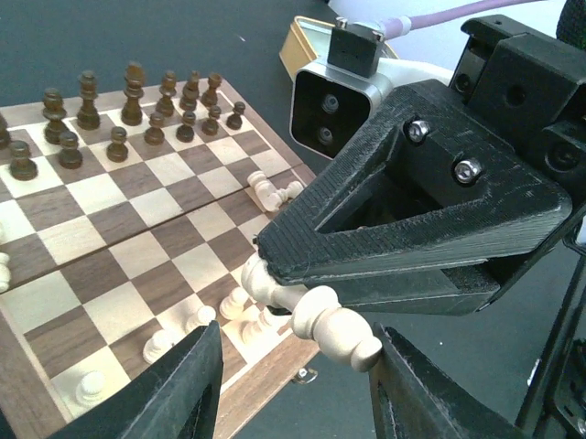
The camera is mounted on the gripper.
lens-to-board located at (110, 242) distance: 24.1 cm
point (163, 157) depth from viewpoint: 30.2 cm
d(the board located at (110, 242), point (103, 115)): 12.7 cm
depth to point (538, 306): 44.2 cm
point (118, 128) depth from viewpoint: 26.7 cm
